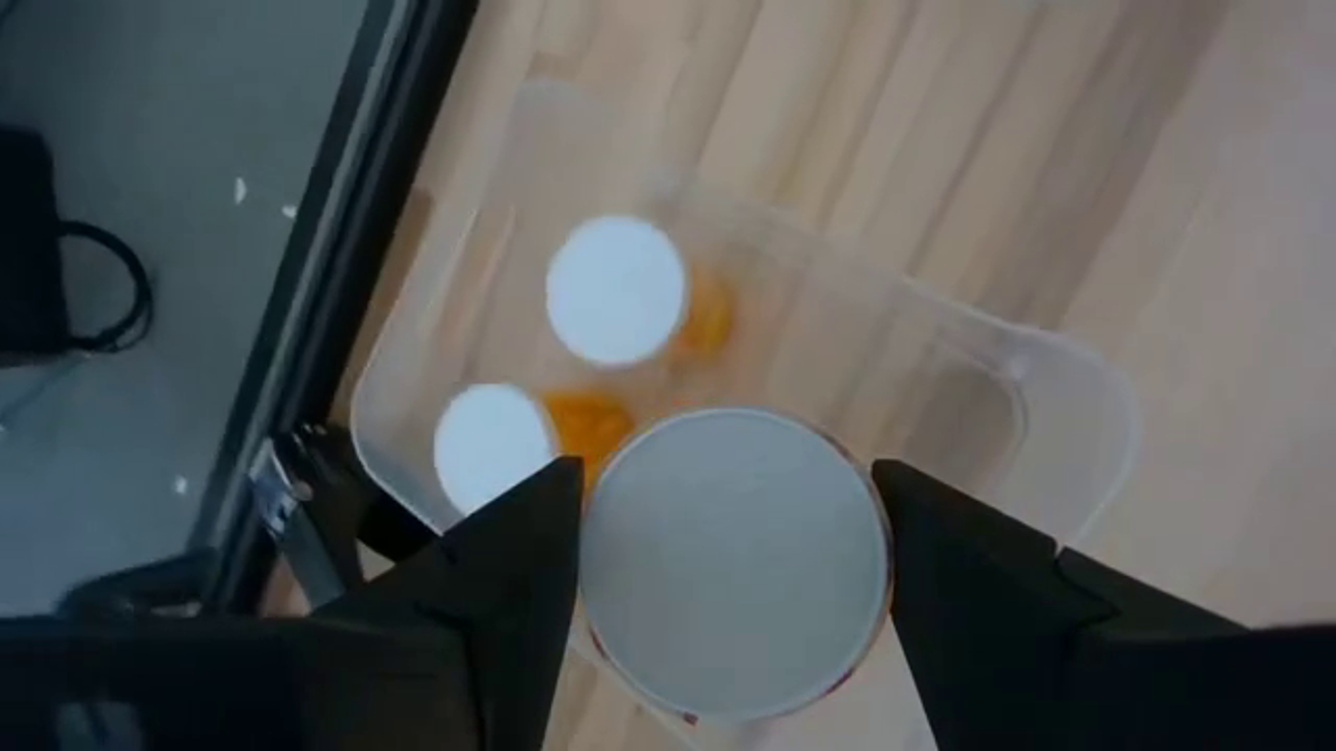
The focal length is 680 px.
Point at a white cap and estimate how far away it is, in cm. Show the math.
Position in the image: (618, 270)
Opposite edges: (616, 217), (616, 366)
Apparent size = 366 − 217 = 149 px
Actual size ≈ 4.3 cm
Distance = focal length × actual size ÷ apparent size = 680 × 4.3 ÷ 149 = 19.6 cm
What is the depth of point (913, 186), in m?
0.234
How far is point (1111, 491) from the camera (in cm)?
21.5
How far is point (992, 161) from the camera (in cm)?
22.6
